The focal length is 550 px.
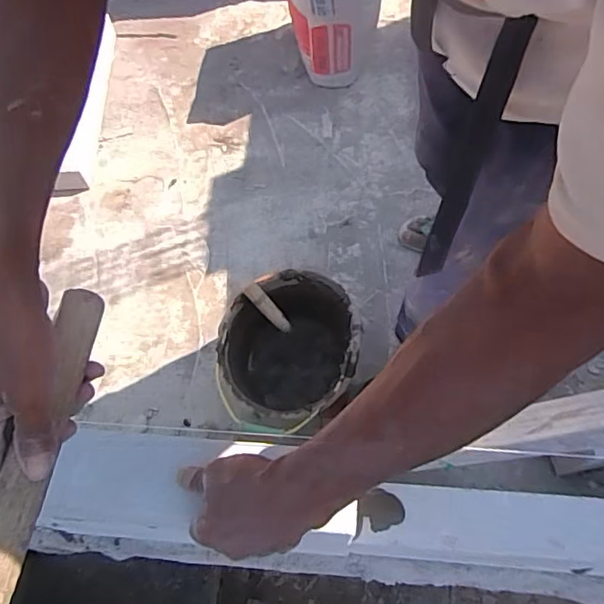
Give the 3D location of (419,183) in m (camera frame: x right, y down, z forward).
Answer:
(0.289, -0.291, 1.364)

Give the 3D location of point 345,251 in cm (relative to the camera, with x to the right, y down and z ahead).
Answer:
(10.1, -11.9, 129.1)

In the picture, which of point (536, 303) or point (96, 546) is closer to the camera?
point (536, 303)

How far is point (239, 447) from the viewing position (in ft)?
1.68

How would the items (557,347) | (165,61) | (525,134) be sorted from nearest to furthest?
1. (557,347)
2. (525,134)
3. (165,61)

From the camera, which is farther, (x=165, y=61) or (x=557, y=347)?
(x=165, y=61)

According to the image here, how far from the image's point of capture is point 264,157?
4.696 ft

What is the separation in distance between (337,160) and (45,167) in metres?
1.09

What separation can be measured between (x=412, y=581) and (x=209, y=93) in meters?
1.29

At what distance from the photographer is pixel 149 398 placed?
1154 mm

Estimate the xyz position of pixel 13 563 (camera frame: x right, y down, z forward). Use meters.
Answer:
(-0.190, 0.172, 0.357)

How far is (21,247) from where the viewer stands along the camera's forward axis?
366 mm

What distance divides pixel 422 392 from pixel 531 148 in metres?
0.28

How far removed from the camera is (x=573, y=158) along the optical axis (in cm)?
20.6

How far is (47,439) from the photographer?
1.238ft

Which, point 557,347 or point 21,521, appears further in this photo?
point 21,521

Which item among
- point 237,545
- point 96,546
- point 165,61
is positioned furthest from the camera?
point 165,61

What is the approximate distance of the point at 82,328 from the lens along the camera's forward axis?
435 mm

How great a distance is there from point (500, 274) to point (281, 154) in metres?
1.20

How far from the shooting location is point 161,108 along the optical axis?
1.50 m

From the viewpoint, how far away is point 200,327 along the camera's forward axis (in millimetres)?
1226

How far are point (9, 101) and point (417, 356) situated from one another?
0.992 ft

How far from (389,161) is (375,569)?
0.94 meters
